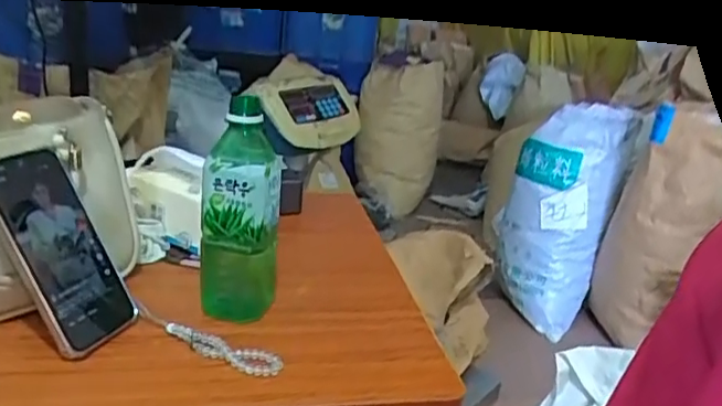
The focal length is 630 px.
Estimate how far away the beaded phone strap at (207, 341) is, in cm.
54.4
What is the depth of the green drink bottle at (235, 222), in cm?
57.6
